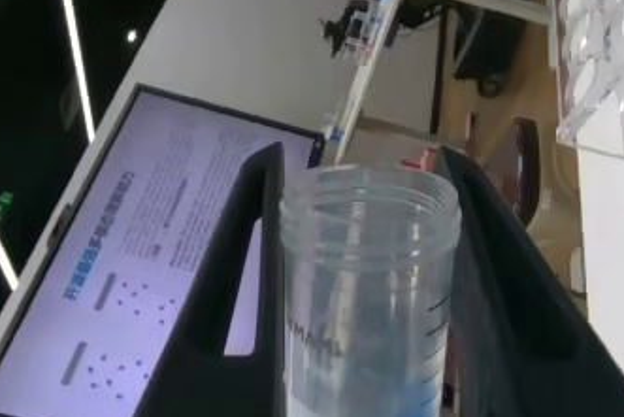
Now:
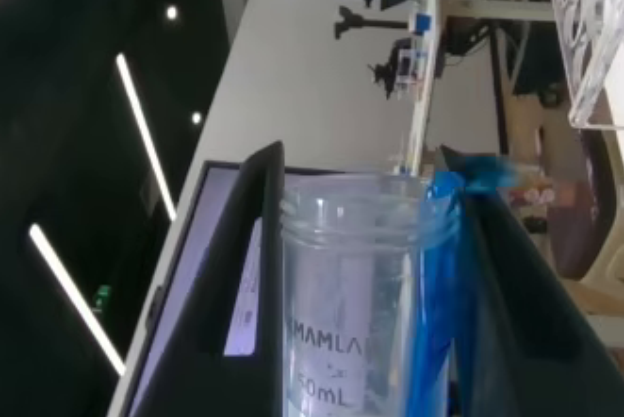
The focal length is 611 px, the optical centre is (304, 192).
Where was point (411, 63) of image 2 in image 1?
[363, 26]
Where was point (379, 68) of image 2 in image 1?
[330, 25]
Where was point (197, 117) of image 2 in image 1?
[132, 36]
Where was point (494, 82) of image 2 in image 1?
[438, 60]
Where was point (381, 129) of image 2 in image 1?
[320, 86]
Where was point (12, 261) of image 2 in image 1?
out of view
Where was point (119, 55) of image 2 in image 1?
out of view
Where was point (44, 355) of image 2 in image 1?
out of view
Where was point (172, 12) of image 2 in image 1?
out of view
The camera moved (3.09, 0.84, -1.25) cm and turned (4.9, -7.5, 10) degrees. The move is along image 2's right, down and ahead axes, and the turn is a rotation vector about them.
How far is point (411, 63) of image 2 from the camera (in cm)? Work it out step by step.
Match in image 1: (363, 26)
Lens distortion: small
With the camera's turn undone = (363, 26) rotated by (-4.9, 7.5, -10) degrees = (417, 64)
Disparity in x = 417 - 411 = 6 px, too small to triangulate
Depth ~ 286.8 cm
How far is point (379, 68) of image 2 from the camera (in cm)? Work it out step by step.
Match in image 1: (330, 25)
Lens distortion: small
With the camera's turn undone = (330, 25) rotated by (-4.9, 7.5, -10) degrees = (385, 69)
Disparity in x = 385 - 379 = 6 px, too small to triangulate
Depth ~ 315.0 cm
